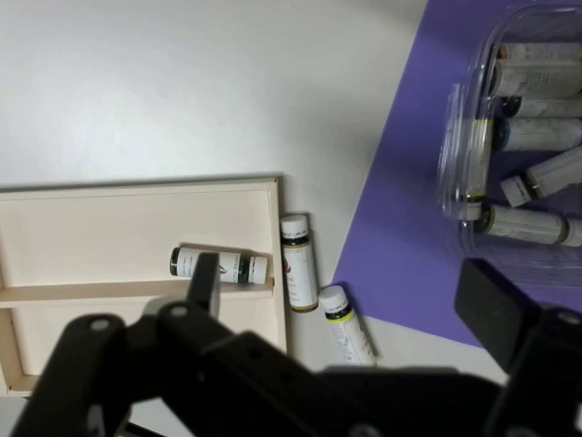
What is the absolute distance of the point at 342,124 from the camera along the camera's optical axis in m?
0.353

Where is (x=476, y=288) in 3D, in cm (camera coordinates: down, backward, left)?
(2.3, -15.3, -6.1)

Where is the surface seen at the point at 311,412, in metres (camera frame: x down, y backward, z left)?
(0.032, -0.074, -0.003)

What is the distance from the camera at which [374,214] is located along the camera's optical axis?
369 mm

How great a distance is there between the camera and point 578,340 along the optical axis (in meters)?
0.111

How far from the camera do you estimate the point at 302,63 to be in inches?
13.44

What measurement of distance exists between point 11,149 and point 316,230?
0.861 feet

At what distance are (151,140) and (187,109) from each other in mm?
39

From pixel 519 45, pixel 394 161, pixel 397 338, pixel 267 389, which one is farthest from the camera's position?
pixel 397 338

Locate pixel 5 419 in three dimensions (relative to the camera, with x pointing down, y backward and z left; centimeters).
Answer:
(19.7, -41.6, 28.0)

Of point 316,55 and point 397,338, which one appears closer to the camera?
point 316,55

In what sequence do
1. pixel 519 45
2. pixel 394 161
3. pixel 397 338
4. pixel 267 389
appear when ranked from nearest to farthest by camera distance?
pixel 267 389 < pixel 519 45 < pixel 394 161 < pixel 397 338

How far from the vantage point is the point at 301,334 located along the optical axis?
395mm

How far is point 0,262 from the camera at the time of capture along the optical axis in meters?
0.372

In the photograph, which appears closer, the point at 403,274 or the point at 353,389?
the point at 353,389

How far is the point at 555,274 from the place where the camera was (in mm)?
380

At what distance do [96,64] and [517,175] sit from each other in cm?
33.3

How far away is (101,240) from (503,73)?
32.8 cm

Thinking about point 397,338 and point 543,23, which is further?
point 397,338

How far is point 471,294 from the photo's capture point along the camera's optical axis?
157 mm

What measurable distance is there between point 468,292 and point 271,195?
0.682 ft

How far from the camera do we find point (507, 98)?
0.327 meters

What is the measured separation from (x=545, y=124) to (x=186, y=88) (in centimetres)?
26.5
